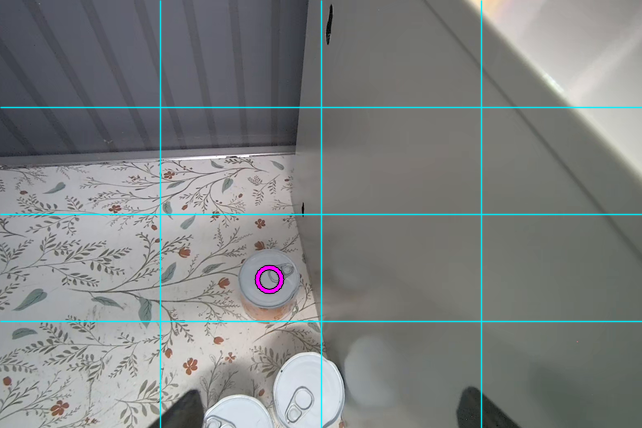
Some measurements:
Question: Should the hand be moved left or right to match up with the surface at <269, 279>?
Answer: left

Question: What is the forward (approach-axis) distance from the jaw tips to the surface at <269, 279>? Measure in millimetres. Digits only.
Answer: 229

